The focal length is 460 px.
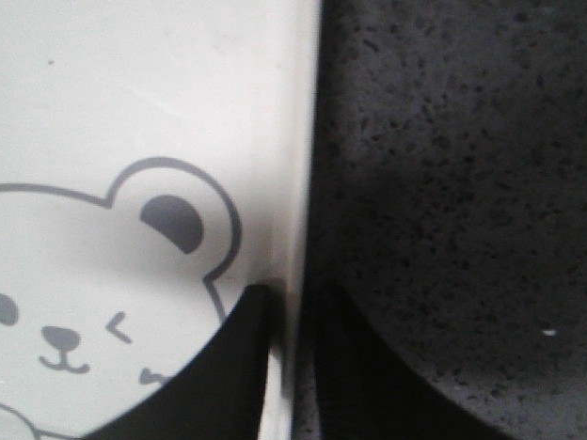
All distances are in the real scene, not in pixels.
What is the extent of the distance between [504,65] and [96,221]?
0.350 feet

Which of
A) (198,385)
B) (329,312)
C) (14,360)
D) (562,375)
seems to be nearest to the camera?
(198,385)

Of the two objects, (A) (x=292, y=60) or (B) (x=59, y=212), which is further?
(B) (x=59, y=212)

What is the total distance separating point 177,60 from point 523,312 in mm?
104

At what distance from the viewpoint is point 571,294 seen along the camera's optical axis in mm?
115

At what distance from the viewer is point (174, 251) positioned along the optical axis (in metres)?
0.124

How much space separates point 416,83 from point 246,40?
0.039 metres

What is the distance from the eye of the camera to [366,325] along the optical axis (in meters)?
0.096

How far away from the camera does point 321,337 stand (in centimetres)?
10.7

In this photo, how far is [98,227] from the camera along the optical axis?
125mm

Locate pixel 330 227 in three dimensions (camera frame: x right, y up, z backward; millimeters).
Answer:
(9, -2, -118)

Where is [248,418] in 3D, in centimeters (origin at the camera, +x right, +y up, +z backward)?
(-0.6, -2.7, -6.5)

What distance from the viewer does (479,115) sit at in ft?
0.342

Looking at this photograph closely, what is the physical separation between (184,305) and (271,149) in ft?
0.166

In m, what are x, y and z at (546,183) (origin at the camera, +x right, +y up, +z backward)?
(0.058, 0.008, -0.107)

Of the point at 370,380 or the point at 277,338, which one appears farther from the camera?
the point at 277,338

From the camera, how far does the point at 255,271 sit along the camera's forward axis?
0.122 meters

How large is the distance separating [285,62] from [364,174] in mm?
32

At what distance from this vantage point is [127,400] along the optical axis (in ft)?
0.472

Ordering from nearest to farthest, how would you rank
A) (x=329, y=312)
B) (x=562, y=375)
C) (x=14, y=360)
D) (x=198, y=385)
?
1. (x=198, y=385)
2. (x=329, y=312)
3. (x=562, y=375)
4. (x=14, y=360)

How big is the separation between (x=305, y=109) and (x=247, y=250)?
0.128 ft

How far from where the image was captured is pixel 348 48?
0.104 meters
